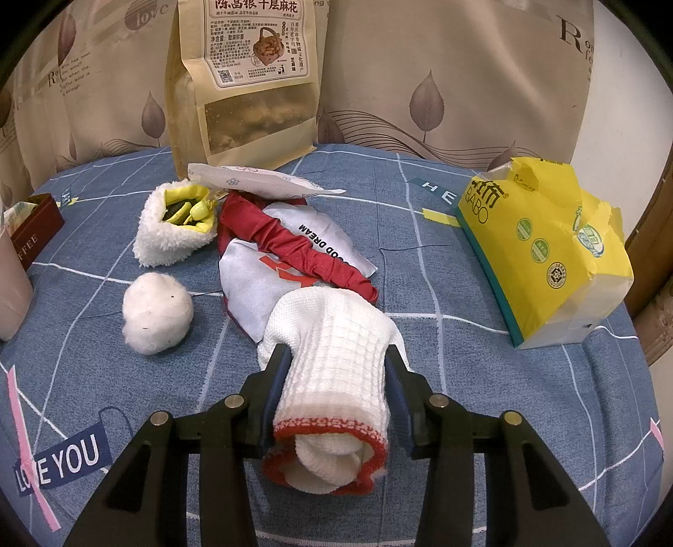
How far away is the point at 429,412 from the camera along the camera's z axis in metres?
0.071

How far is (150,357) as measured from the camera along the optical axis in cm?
11.5

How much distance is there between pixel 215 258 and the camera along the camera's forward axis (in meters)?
0.168

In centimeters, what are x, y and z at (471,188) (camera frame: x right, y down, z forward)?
(12.4, -8.8, 20.0)

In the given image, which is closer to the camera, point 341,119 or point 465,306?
point 465,306

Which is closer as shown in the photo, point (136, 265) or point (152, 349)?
point (152, 349)

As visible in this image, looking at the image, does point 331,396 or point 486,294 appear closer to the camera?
point 331,396

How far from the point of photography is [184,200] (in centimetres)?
14.9

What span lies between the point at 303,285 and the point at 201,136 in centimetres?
16.0

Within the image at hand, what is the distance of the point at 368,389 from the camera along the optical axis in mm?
81

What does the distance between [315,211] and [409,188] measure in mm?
140

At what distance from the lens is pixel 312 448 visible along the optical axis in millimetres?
65

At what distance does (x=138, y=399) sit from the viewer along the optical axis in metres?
0.098

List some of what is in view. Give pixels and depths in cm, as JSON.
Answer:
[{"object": "fluffy white ball", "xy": [158, 318], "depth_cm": 10.4}, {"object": "blue checked tabletop", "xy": [463, 379], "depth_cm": 12.5}, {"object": "red cuff", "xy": [337, 349], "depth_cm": 9.1}]

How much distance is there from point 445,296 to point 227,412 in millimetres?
148

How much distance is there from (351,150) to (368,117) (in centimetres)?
6.0

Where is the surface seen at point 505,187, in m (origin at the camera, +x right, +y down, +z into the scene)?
(0.135, -0.077, 0.162)

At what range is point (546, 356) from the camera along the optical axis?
0.444 ft
